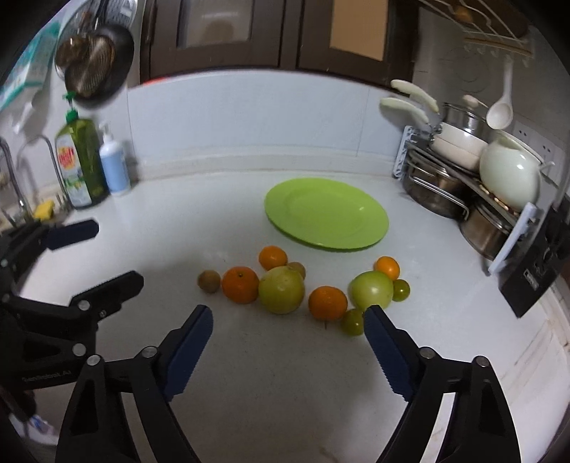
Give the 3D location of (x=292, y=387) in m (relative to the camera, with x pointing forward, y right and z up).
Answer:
(0.172, 0.003, -0.132)

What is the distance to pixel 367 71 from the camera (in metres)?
0.437

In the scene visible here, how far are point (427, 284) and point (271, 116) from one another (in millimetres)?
467

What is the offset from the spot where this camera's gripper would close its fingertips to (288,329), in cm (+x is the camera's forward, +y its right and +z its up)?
(9.2, -0.2, -5.3)

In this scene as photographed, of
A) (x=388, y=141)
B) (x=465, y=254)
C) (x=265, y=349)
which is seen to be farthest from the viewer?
(x=388, y=141)

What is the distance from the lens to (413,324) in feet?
0.749

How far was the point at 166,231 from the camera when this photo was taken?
1.064ft

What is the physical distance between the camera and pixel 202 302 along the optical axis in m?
0.234

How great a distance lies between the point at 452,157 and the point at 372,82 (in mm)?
306

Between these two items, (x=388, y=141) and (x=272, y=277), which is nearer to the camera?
(x=272, y=277)

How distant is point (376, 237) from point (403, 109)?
36.8 centimetres

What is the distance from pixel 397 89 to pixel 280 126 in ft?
1.276

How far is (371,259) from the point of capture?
0.313 metres

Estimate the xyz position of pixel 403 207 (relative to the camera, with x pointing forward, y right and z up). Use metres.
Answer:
(0.452, 0.262, 0.086)

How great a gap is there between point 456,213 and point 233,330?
1.819 feet

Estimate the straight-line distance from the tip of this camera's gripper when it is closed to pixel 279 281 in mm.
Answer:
82

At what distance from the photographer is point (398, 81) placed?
14.13 inches

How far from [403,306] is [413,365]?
217 mm

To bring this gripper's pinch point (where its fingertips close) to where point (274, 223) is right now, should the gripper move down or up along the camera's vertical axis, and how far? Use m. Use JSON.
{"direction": "up", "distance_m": 0.069}

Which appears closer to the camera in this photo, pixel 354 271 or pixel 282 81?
pixel 354 271

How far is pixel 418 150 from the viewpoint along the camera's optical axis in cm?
44.4

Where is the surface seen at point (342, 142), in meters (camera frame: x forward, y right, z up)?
(0.518, 0.139, 0.268)

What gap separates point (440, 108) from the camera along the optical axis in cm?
37.6

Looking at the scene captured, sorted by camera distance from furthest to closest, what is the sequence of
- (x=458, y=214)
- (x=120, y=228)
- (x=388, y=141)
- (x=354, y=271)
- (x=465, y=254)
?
(x=388, y=141) > (x=458, y=214) > (x=465, y=254) > (x=120, y=228) > (x=354, y=271)

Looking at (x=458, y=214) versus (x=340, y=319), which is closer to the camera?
(x=340, y=319)

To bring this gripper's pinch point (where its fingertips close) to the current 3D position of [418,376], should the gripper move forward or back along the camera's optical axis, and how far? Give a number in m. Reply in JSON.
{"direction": "back", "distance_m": 0.071}

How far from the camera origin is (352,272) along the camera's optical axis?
0.954 feet
